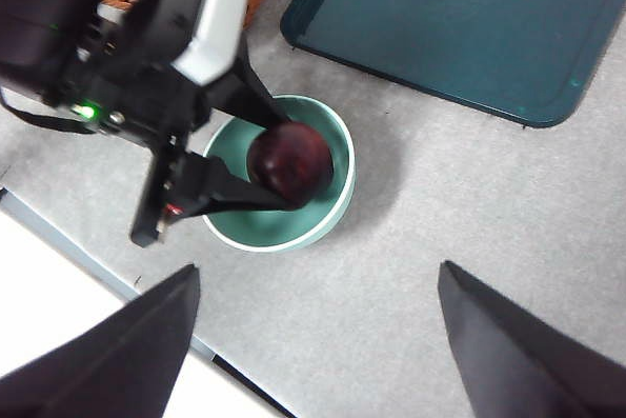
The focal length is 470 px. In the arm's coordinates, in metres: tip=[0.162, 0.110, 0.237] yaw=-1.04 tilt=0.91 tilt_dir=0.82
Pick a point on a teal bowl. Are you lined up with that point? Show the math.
Teal bowl: pixel (250, 231)
Going straight down, the gripper lands at: (435, 361)
Offset right in the picture ≈ -0.120 m
Offset up in the picture ≈ 0.089 m
Picture right, in the arm's axes = (cos(yaw), sin(yaw)) = (cos(-1.04), sin(-1.04)) = (0.506, -0.862)
Picture up, in the arm's axes = (-sin(yaw), cos(yaw)) = (0.862, 0.506)
Move = offset right × picture right + offset up × picture up = -0.120 × (0.506, -0.862) + 0.089 × (0.862, 0.506) = (0.016, 0.148) m
New position = tip + move = (0.162, 0.110) + (0.016, 0.148) = (0.178, 0.258) m
Length of the move = √(0.016² + 0.148²) = 0.149 m
Lined up (within 0.02 m)? 0.149 ≥ 0.02, so no
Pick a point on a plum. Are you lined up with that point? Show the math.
Plum: pixel (290, 162)
Going straight down, the gripper lands at: (435, 361)
Offset right in the picture ≈ -0.067 m
Offset up in the picture ≈ 0.111 m
Picture right, in the arm's axes = (cos(yaw), sin(yaw)) = (cos(-1.04), sin(-1.04)) = (0.506, -0.862)
Picture up, in the arm's axes = (-sin(yaw), cos(yaw)) = (0.862, 0.506)
Move = offset right × picture right + offset up × picture up = -0.067 × (0.506, -0.862) + 0.111 × (0.862, 0.506) = (0.062, 0.114) m
New position = tip + move = (0.162, 0.110) + (0.062, 0.114) = (0.224, 0.224) m
Length of the move = √(0.062² + 0.114²) = 0.130 m
Lined up (within 0.02 m)? 0.130 ≥ 0.02, so no
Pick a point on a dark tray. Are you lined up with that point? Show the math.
Dark tray: pixel (491, 22)
Going straight down, the gripper lands at: (435, 361)
Offset right in the picture ≈ 0.074 m
Offset up in the picture ≈ 0.252 m
Picture right, in the arm's axes = (cos(yaw), sin(yaw)) = (cos(-1.04), sin(-1.04)) = (0.506, -0.862)
Picture up, in the arm's axes = (-sin(yaw), cos(yaw)) = (0.862, 0.506)
Move = offset right × picture right + offset up × picture up = 0.074 × (0.506, -0.862) + 0.252 × (0.862, 0.506) = (0.255, 0.064) m
New position = tip + move = (0.162, 0.110) + (0.255, 0.064) = (0.417, 0.174) m
Length of the move = √(0.255² + 0.064²) = 0.263 m
Lined up (within 0.02 m)? 0.263 ≥ 0.02, so no
